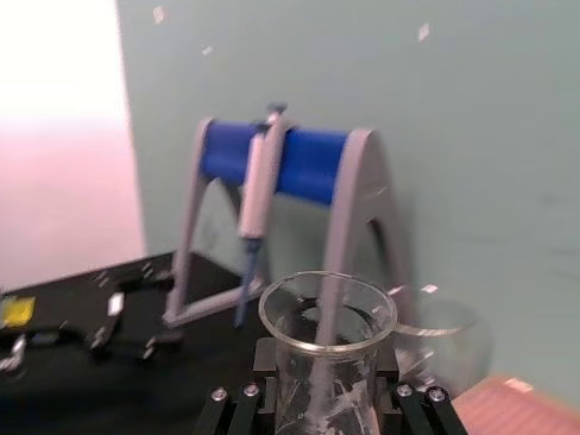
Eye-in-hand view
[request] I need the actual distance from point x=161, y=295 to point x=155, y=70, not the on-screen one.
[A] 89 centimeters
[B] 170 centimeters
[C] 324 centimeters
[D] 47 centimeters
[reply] D
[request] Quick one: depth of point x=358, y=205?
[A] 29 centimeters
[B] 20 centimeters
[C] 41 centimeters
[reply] C
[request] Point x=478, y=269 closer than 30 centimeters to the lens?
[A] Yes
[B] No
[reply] B
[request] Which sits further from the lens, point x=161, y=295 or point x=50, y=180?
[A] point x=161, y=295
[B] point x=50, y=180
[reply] B
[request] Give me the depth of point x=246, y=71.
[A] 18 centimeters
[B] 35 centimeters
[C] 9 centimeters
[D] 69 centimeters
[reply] D
